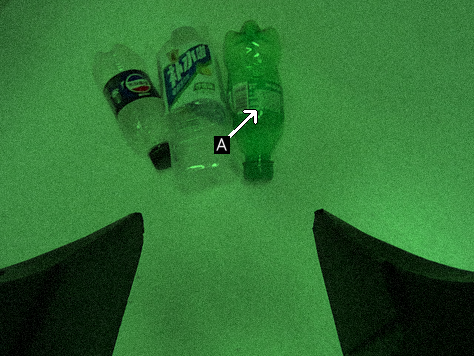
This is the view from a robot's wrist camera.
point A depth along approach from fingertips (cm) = 14.3
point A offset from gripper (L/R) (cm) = 2.1 right
